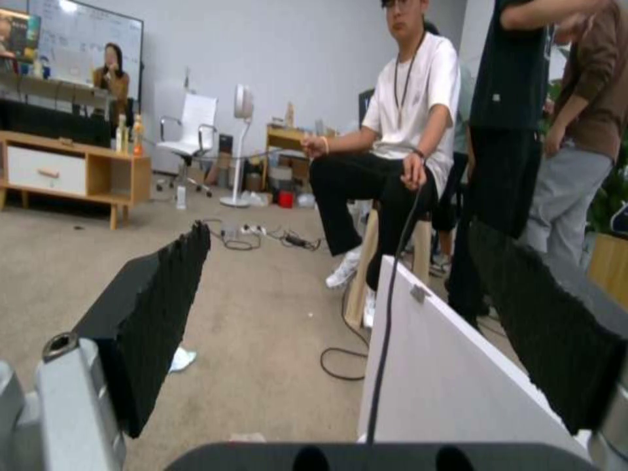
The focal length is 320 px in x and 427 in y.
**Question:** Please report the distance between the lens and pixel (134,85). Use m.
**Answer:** 4.766 m.

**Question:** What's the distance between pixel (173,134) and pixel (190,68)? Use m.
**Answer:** 1.474 m.

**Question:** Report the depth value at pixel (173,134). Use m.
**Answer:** 3.953 m.

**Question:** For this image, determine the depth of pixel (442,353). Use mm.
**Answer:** 547 mm.

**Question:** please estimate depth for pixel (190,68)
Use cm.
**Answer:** 499.3 cm.

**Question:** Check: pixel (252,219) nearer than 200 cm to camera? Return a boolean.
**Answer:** False

